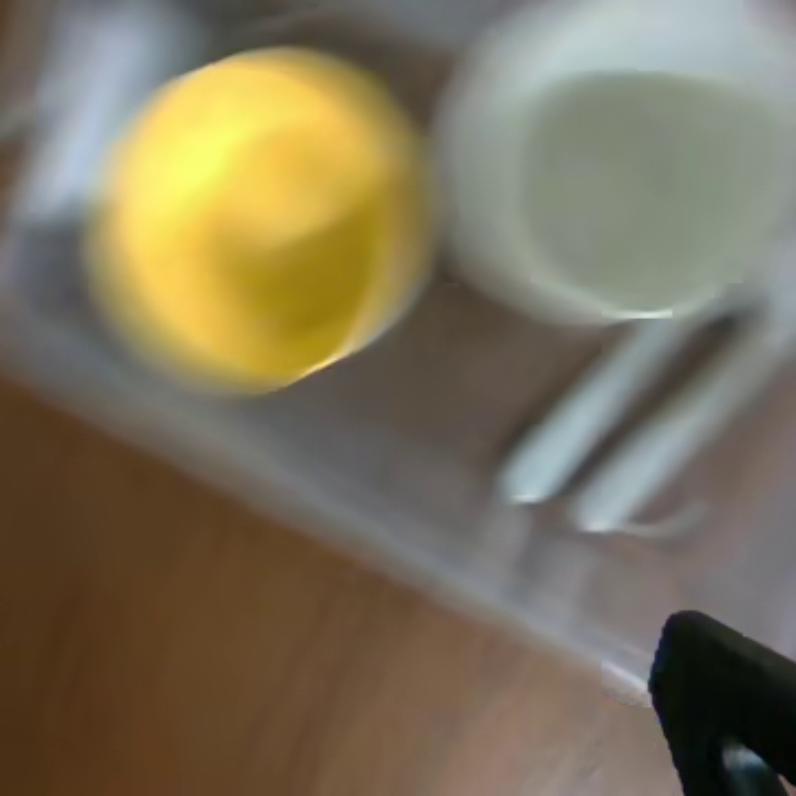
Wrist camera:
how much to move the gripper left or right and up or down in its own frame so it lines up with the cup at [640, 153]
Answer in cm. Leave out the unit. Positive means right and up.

+12.6, +3.5

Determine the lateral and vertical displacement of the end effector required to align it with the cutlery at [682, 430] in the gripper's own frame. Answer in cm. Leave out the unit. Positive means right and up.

+15.3, -7.2

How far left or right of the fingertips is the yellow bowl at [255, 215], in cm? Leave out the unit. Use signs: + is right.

-2.9

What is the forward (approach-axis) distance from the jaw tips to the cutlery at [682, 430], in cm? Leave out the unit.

19.6

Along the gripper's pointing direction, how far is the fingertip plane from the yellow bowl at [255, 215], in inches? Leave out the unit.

9.8

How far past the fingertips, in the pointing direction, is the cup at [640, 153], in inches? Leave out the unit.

8.9

